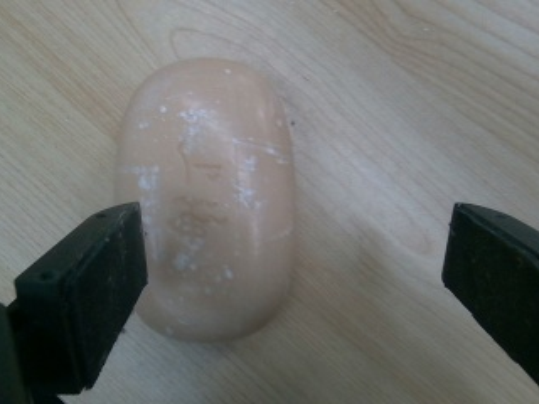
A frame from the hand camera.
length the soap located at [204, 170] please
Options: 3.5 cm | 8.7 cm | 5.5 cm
8.7 cm

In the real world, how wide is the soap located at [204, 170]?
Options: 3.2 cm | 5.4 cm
5.4 cm

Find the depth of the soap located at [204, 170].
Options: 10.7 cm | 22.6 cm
10.7 cm

